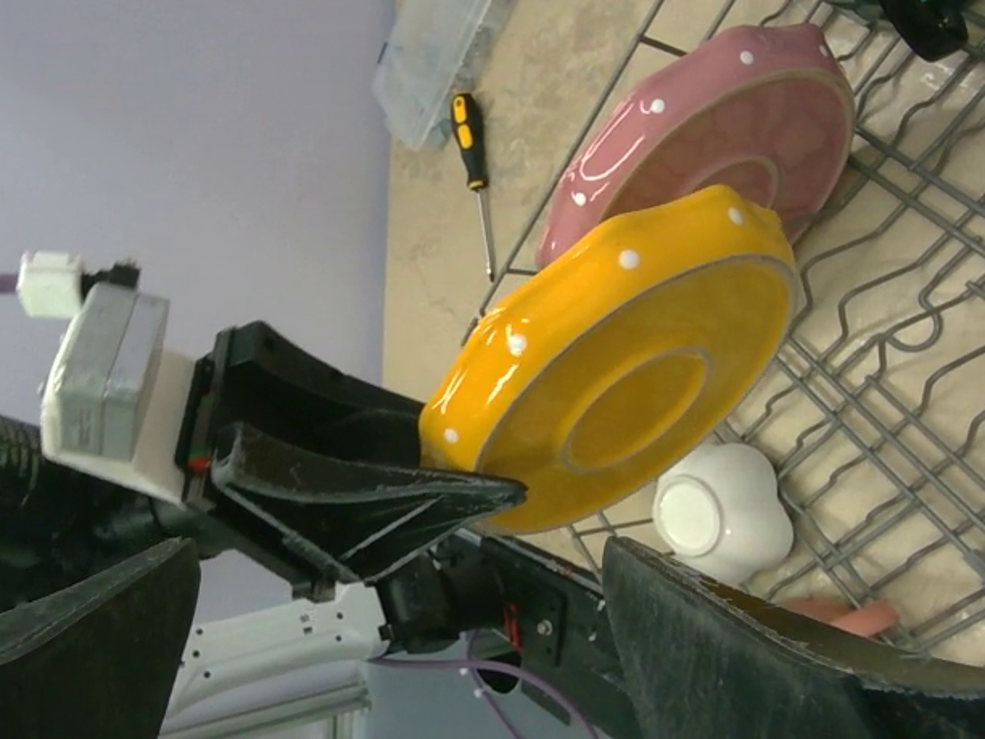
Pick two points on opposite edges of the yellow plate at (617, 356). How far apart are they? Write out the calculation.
Real size: about 14.6 cm
Opposite edges: (477, 470), (781, 229)
Size in the image = sqrt((781 - 477)^2 + (470 - 229)^2) = 388 px
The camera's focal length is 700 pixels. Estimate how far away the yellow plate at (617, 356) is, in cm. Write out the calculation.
Distance from the camera = focal length * real size / size in the image = 700 * 14.6 / 388 = 26.3 cm
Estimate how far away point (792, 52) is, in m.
0.32
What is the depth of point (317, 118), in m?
0.86
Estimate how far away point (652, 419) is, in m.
0.32
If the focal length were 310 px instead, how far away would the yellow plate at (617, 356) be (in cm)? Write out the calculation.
Distance from the camera = focal length * real size / size in the image = 310 * 14.6 / 388 = 11.7 cm
